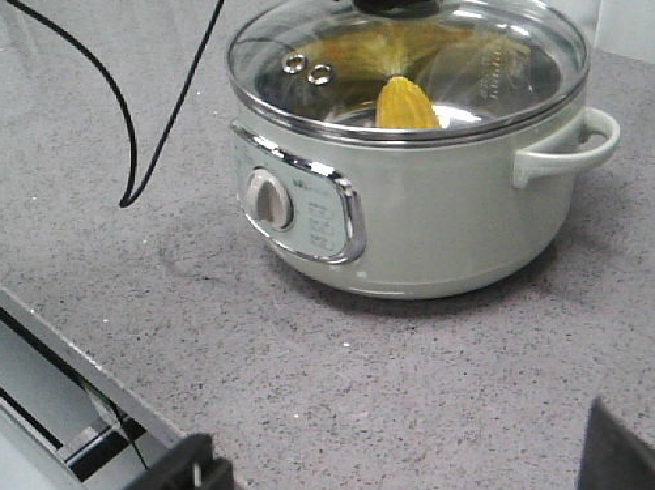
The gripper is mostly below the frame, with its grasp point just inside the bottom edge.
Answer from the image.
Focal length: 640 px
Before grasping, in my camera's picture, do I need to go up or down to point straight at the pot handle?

The answer is up.

